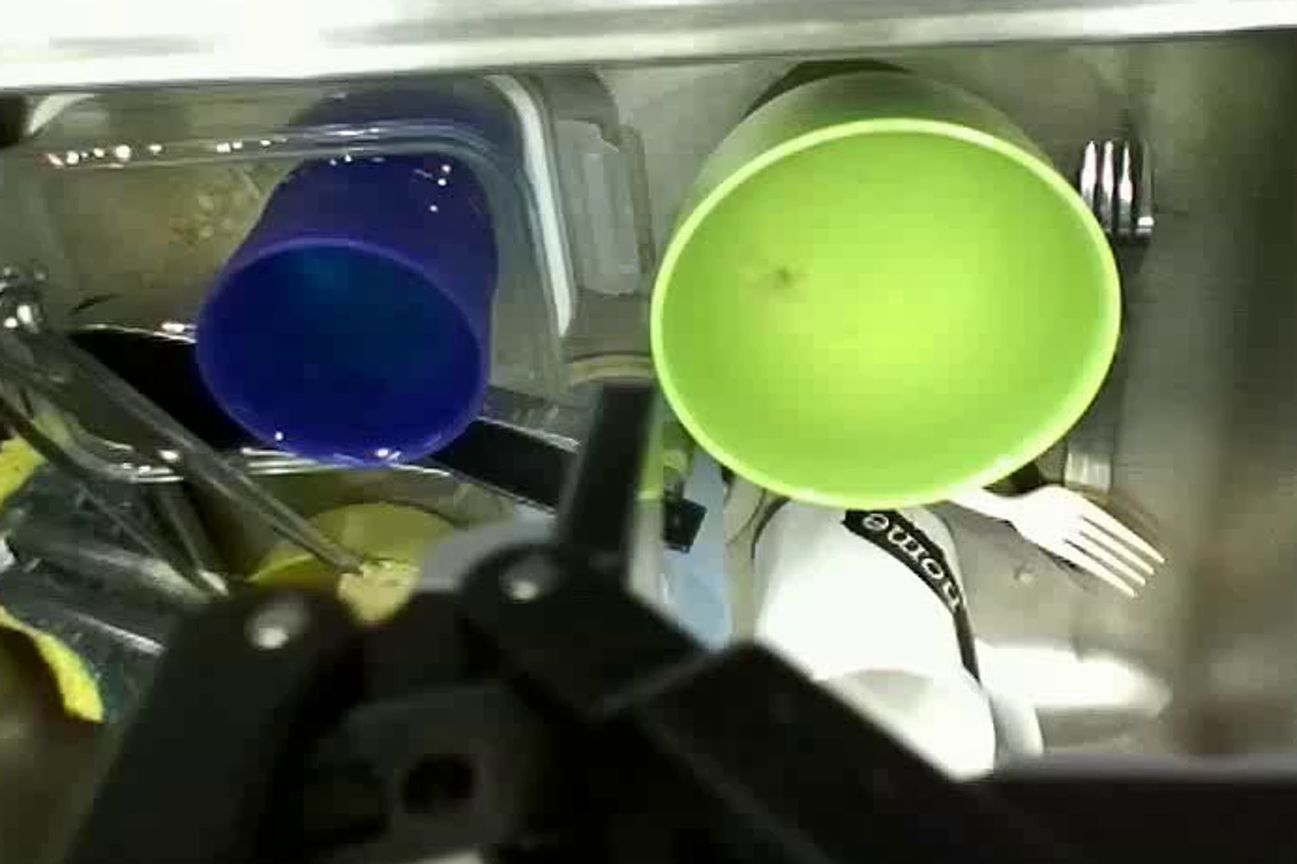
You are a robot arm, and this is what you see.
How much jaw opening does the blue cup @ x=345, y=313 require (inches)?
roughly 3.3 in
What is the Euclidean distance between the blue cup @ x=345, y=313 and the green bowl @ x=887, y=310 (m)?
roughly 0.181 m
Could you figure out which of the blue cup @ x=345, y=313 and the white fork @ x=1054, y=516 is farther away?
the white fork
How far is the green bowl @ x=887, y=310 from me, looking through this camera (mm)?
roughly 479 mm
